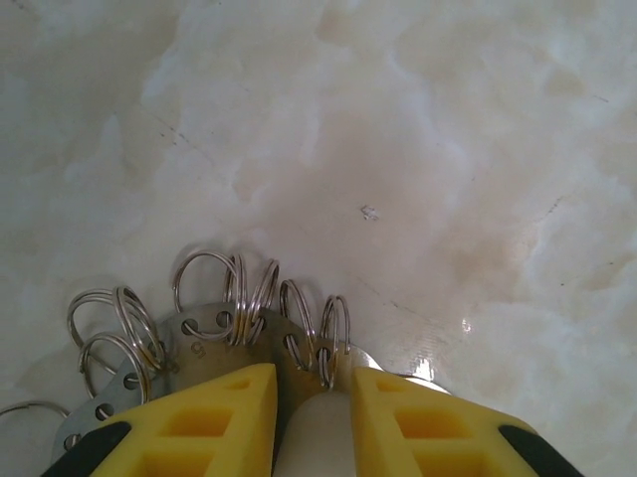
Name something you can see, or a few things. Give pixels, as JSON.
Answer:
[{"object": "small split rings", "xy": [250, 303]}]

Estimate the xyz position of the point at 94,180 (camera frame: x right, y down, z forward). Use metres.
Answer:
(-0.058, -0.016, 0.104)

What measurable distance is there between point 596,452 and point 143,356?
134 millimetres

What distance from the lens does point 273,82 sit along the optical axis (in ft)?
0.373

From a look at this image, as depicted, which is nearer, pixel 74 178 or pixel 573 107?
pixel 74 178

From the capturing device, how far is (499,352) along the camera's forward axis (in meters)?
0.115

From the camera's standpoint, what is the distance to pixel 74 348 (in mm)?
99

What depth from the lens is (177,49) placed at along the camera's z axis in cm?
11.1

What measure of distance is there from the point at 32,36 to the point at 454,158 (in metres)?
0.124

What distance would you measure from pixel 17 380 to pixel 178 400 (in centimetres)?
5.4

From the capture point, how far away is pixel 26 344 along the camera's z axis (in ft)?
0.319

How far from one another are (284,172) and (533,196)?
3.10 inches

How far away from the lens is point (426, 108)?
0.120m

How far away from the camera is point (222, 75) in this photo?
0.367 feet

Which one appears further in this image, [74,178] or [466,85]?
[466,85]

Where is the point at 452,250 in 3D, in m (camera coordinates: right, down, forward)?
(0.042, 0.003, 0.117)

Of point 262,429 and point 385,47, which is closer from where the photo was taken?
point 262,429

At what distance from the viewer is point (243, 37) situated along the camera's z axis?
11.4 centimetres
